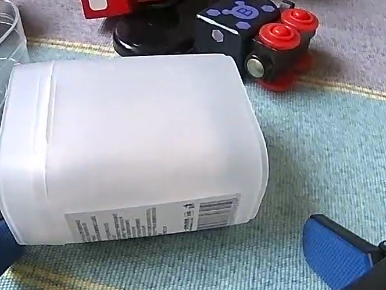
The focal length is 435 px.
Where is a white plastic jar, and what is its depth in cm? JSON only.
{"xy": [127, 147], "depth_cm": 12.5}
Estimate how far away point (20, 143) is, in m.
0.117
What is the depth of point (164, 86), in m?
0.131
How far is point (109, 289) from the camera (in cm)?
13.6
